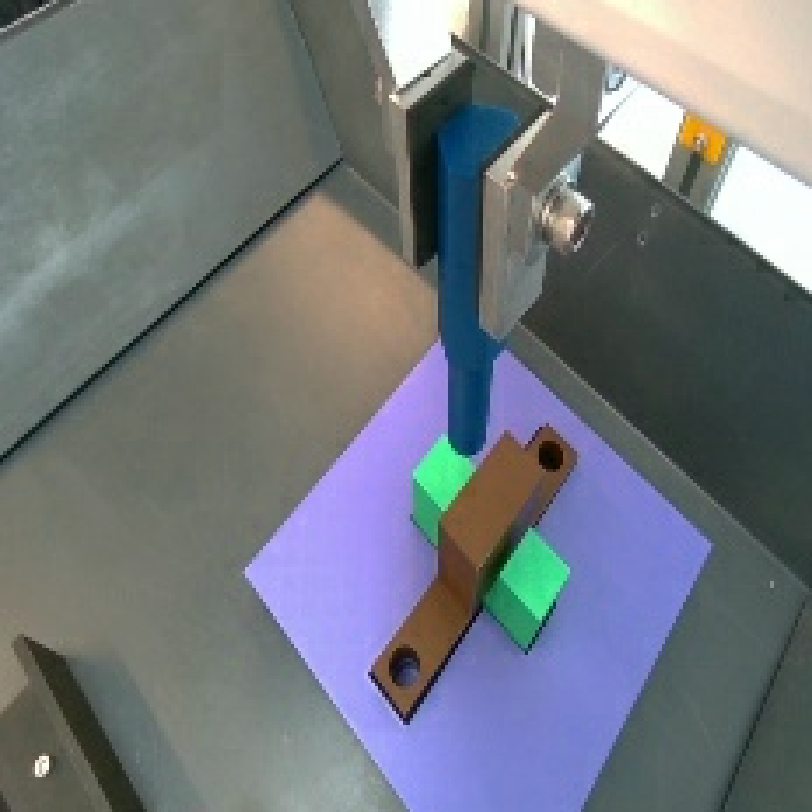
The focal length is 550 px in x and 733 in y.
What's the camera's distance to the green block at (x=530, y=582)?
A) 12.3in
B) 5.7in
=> A
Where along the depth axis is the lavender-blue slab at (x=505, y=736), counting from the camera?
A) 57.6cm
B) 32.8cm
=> B
